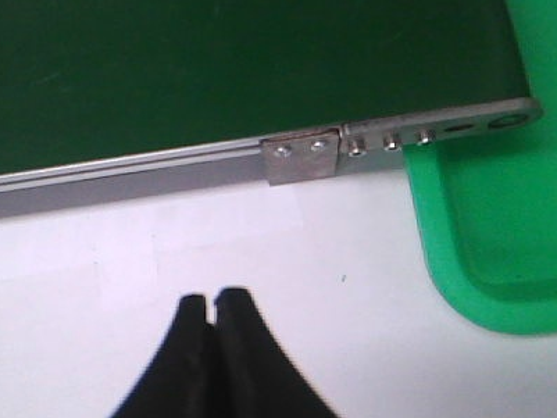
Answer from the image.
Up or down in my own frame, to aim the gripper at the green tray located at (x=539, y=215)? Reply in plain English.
In the gripper's frame, the vertical direction toward the green tray located at (x=539, y=215) is down.
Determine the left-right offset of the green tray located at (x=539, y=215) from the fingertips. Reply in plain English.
The left/right displacement of the green tray located at (x=539, y=215) relative to the tool tip is 15.3 cm right.
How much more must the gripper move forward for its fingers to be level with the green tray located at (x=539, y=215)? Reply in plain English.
The approach-axis offset between the TCP and the green tray located at (x=539, y=215) is 20.1 cm.
